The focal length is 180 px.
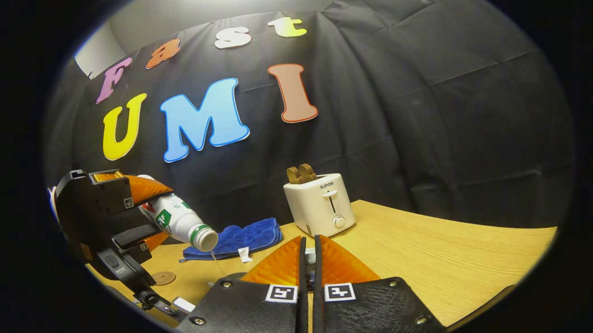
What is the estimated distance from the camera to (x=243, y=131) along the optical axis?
65.9 centimetres

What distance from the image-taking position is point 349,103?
2.376 ft

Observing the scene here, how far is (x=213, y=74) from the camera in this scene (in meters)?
0.65

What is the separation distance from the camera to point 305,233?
50.5 cm

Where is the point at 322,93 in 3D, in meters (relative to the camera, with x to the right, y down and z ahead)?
(0.123, -0.392, 0.768)

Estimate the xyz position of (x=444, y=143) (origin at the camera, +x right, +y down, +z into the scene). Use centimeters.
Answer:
(43.8, -7.3, 38.7)

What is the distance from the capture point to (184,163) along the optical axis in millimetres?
590

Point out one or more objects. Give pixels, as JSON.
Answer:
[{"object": "lid", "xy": [310, 259]}]

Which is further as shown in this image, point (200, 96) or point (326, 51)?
point (326, 51)

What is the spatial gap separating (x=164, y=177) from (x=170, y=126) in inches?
9.33

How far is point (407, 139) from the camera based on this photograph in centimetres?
52.6

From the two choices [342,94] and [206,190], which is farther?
[342,94]

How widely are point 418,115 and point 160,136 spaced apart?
97.7 cm

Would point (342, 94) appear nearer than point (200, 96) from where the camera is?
No

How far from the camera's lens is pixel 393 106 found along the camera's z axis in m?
0.55

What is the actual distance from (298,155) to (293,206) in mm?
252

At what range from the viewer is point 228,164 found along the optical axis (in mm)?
634

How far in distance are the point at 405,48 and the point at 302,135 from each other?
58.3 cm
